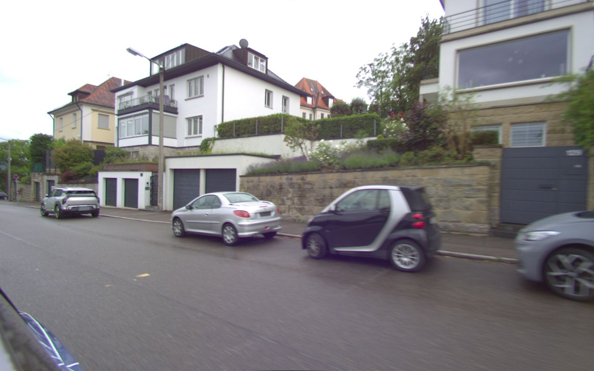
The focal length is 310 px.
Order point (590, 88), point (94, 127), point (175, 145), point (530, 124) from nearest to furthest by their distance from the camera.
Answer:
point (590, 88) → point (530, 124) → point (175, 145) → point (94, 127)

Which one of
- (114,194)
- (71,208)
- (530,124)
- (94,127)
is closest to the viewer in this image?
(530,124)

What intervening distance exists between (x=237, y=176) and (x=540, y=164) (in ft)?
36.0

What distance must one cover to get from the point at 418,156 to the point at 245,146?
1077cm

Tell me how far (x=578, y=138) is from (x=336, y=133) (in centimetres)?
1106

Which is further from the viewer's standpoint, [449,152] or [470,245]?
[449,152]

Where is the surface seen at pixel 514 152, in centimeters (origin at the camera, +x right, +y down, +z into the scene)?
(586, -83, 813)

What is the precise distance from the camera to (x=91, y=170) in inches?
1087

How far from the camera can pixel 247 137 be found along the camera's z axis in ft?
58.7

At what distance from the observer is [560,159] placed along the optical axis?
7.60 meters

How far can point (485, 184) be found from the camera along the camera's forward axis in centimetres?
823

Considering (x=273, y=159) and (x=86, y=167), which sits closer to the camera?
(x=273, y=159)

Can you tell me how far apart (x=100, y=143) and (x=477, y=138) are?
143 feet

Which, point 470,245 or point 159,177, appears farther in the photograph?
point 159,177

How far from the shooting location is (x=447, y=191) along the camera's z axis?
28.8 ft

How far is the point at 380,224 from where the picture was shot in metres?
5.63

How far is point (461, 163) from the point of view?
29.0ft

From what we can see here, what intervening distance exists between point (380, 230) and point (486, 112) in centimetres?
979

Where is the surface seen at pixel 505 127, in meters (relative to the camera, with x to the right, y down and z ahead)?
(8.26, -2.14, 11.98)

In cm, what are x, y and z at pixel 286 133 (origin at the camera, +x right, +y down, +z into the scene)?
(-31, -234, 1463)

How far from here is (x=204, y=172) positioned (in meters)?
16.3

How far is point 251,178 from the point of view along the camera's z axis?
13639 millimetres

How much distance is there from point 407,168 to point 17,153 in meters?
87.9
